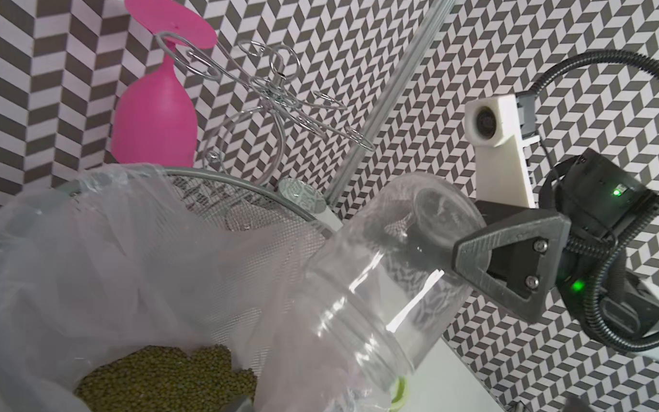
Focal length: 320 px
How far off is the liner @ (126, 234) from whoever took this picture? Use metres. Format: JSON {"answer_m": 0.286}
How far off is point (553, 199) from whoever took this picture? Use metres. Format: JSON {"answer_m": 0.247}
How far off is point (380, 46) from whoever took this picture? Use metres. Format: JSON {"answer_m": 0.680}
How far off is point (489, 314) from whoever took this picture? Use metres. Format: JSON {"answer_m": 0.691}
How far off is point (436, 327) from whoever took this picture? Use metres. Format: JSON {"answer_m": 0.167}
